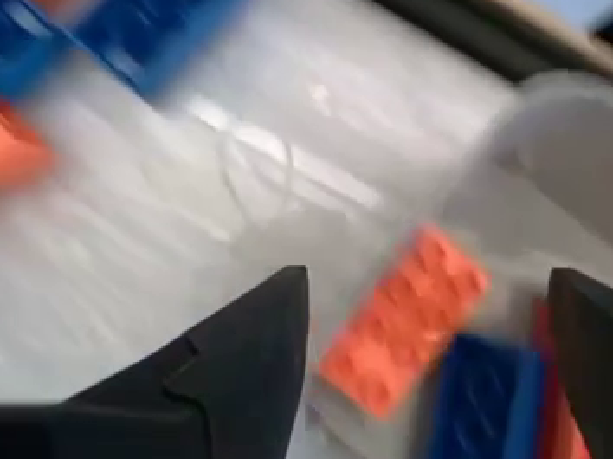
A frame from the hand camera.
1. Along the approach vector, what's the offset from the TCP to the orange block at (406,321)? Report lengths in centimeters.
6.7 centimeters
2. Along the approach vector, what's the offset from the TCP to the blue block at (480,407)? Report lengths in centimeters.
5.8 centimeters
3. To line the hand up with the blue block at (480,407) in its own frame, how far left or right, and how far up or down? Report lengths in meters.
0.026 meters to the right / 0.077 meters down
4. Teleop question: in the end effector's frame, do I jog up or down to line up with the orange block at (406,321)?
Down
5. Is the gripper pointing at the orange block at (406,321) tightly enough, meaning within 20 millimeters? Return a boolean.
False
